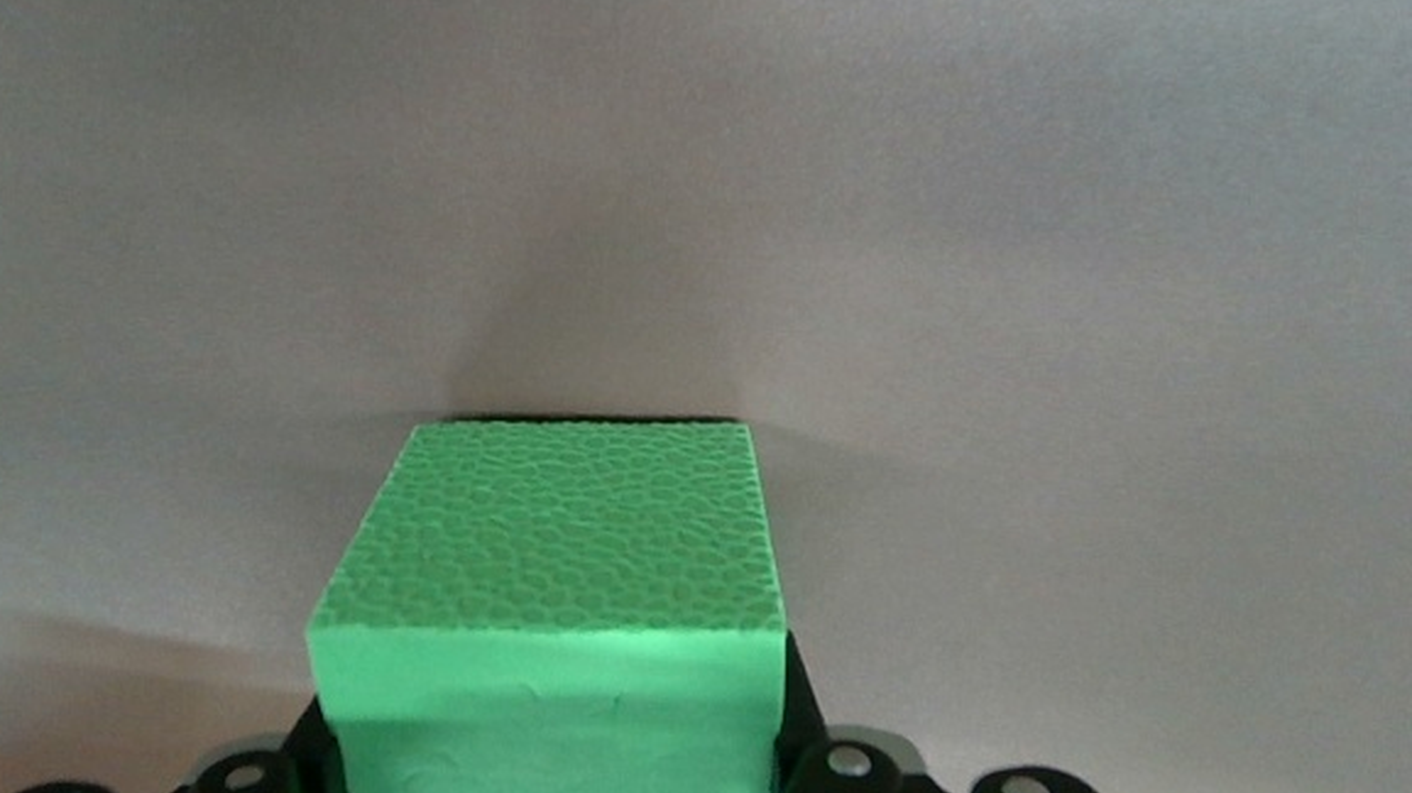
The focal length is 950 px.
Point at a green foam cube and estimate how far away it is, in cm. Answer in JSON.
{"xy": [549, 622], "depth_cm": 11.5}
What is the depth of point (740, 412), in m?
0.171
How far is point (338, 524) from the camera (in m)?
0.185
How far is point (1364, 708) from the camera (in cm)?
18.9
